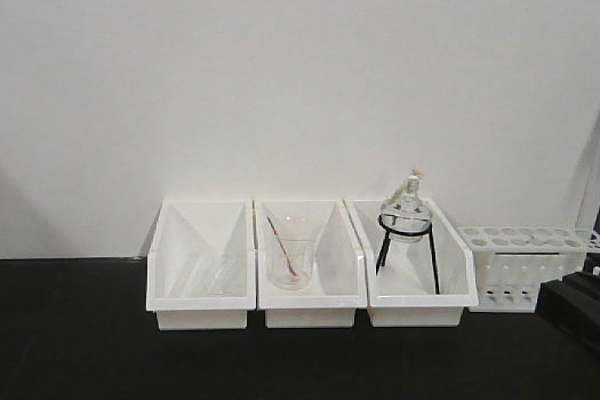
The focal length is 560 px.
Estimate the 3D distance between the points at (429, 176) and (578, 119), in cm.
25.7
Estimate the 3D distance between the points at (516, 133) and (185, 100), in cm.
55.5
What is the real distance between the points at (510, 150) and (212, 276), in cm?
55.4
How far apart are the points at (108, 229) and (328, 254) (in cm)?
39.5
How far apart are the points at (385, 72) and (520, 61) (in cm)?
21.5
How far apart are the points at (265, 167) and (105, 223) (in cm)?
29.9
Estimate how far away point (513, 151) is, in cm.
96.3
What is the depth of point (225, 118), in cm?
92.0
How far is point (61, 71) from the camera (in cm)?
88.4
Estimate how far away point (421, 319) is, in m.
0.834
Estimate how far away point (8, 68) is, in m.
0.881
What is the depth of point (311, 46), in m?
0.876
